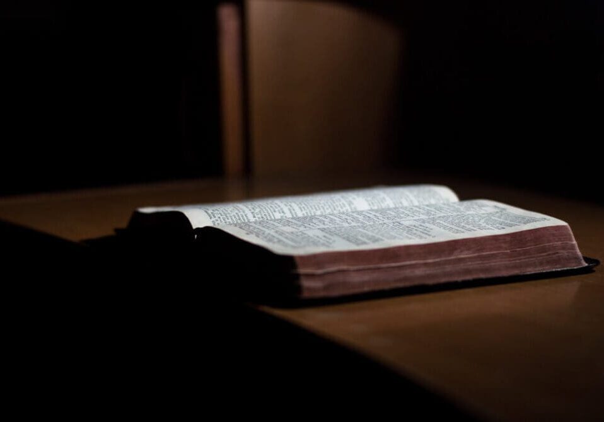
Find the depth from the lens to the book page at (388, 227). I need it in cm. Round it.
about 76 cm

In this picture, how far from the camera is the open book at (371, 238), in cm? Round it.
about 73 cm

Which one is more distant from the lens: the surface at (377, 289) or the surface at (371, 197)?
the surface at (371, 197)

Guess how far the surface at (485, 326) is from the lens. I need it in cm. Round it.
about 66 cm

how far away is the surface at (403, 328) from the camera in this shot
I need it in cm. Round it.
about 66 cm

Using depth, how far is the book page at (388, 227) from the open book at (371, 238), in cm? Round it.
about 4 cm

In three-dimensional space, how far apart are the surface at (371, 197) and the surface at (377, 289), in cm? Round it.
about 25 cm

